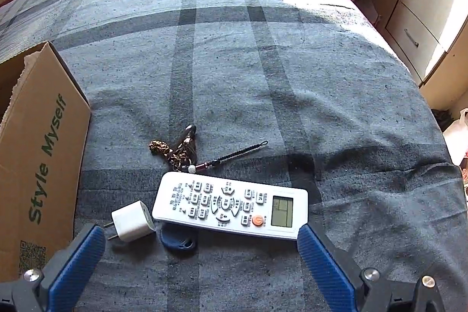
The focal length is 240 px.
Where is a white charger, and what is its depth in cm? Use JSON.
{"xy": [134, 223], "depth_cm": 18.6}
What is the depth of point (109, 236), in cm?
20.1
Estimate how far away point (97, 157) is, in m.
0.239
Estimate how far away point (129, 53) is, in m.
0.315
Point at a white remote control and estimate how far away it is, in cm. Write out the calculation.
Pixel: (208, 202)
Edge pixels: (227, 231), (234, 180)
Size in pixels = sqrt((234 - 227)^2 + (231 - 180)^2) = 51 px
Real size ≈ 4.5 cm
Depth = focal length * real size / size in pixels = 240 * 4.5 / 51 = 21.2 cm
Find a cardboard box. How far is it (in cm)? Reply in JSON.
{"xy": [2, 169], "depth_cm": 12.1}
